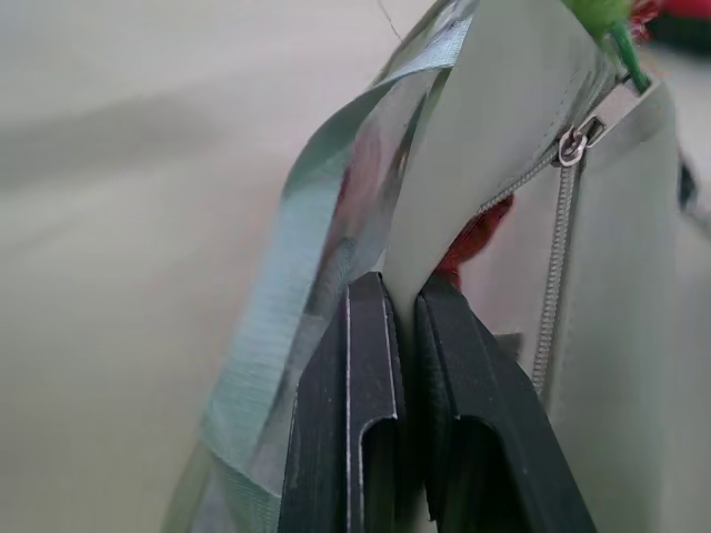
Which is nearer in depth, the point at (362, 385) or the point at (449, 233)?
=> The point at (362, 385), by the look of it.
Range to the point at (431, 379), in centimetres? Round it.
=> Roughly 6cm.
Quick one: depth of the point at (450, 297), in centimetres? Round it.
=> Maybe 7cm.
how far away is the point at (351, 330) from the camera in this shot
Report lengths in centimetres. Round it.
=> The camera is 7cm from the point at (351, 330).
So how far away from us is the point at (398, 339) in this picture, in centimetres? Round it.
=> 8cm, roughly.
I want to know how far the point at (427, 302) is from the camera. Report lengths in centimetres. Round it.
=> Roughly 7cm from the viewpoint.
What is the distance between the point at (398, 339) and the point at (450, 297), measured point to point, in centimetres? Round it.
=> Approximately 1cm.
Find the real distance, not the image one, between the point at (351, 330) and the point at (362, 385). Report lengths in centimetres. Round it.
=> Close to 1cm.
